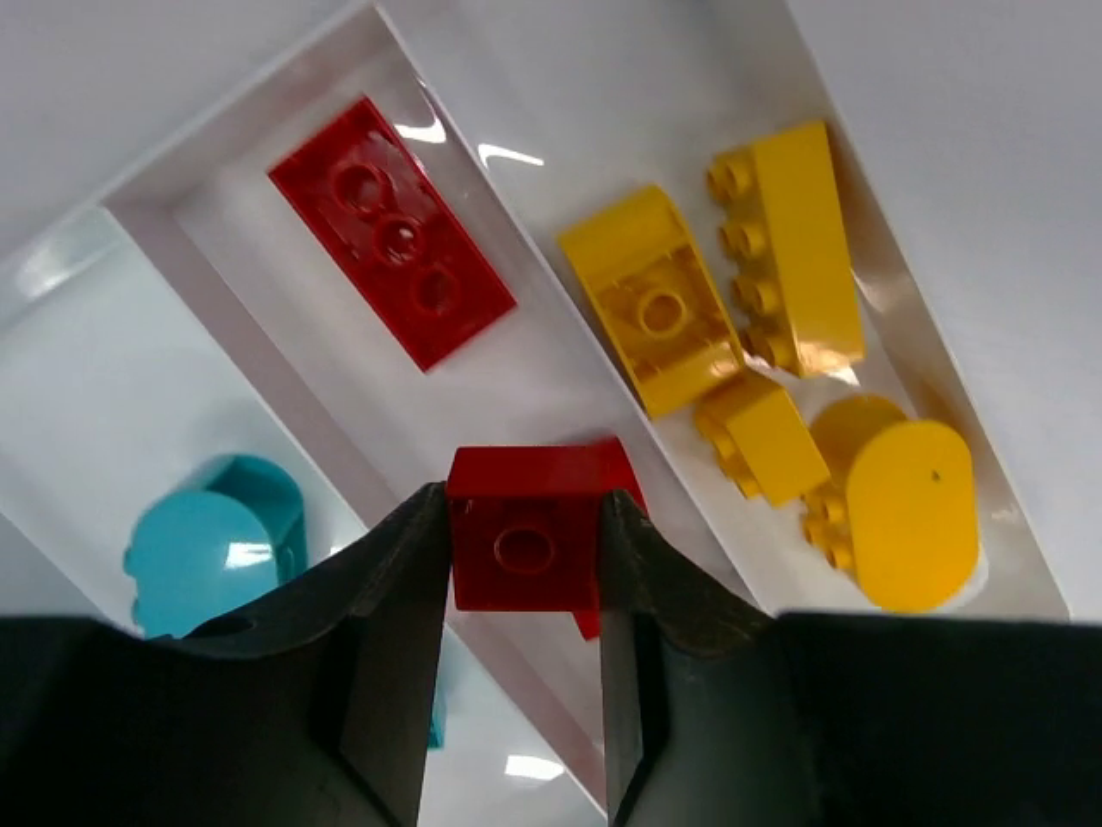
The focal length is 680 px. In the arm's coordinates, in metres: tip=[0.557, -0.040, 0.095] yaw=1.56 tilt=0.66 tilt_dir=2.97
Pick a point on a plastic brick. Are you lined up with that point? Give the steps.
Plastic brick: at (637, 259)
Where the gripper would land if it went straight down: (519, 500)
Offset right in the picture ≈ 0.034 m
Offset up in the picture ≈ 0.052 m
Picture right, in the arm's axes = (cos(yaw), sin(yaw)) = (cos(1.56), sin(1.56)) = (0.011, 1.000)
Picture up, in the arm's axes = (-sin(yaw), cos(yaw)) = (-1.000, 0.011)
Move = offset right × picture right + offset up × picture up = 0.034 × (0.011, 1.000) + 0.052 × (-1.000, 0.011) = (-0.052, 0.035) m
Goal = tip + move = (0.557, -0.040) + (-0.052, 0.035) = (0.505, -0.005) m
Distance to move = √((-0.052)² + 0.035²) = 0.063 m
Lined up (within 0.02 m)? 0.063 ≥ 0.02, so no
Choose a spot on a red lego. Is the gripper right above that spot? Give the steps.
Red lego: at (357, 188)
Where the gripper would land if it went straight down: (519, 500)
Offset right in the picture ≈ -0.038 m
Offset up in the picture ≈ 0.071 m
Picture right, in the arm's axes = (cos(yaw), sin(yaw)) = (cos(1.56), sin(1.56)) = (0.011, 1.000)
Picture up, in the arm's axes = (-sin(yaw), cos(yaw)) = (-1.000, 0.011)
Move = offset right × picture right + offset up × picture up = -0.038 × (0.011, 1.000) + 0.071 × (-1.000, 0.011) = (-0.071, -0.037) m
Goal = tip + move = (0.557, -0.040) + (-0.071, -0.037) = (0.486, -0.077) m
Distance to move = √((-0.071)² + (-0.037)²) = 0.080 m
Lined up (within 0.02 m)? 0.080 ≥ 0.02, so no
